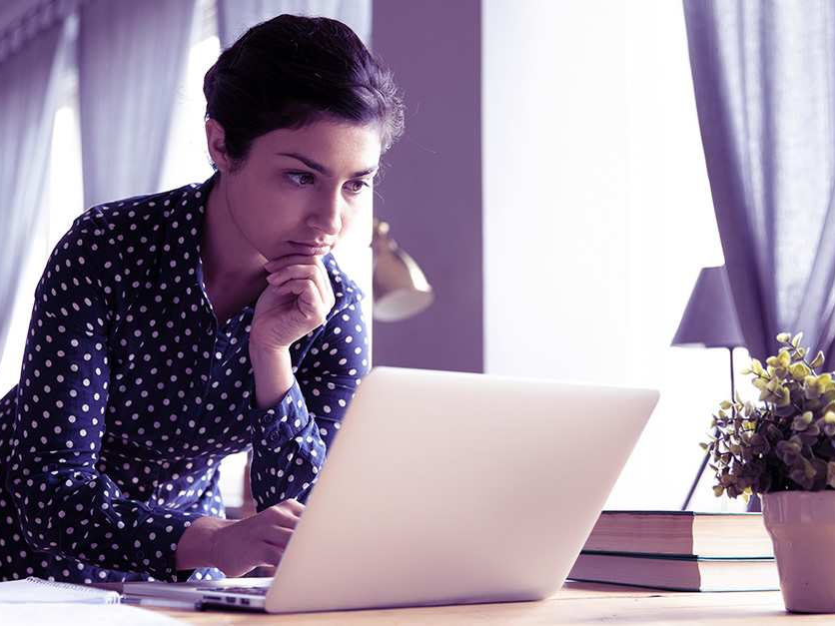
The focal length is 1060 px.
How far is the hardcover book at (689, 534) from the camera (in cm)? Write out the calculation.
Edges: (591, 531), (769, 536)
Actual span ≈ 18.1 cm
Span in pixels = √((769 − 591)² + (536 − 531)²) = 178 px
Depth = focal length × actual span ÷ span in pixels = 1060 × 18.1 ÷ 178 = 107.8 cm
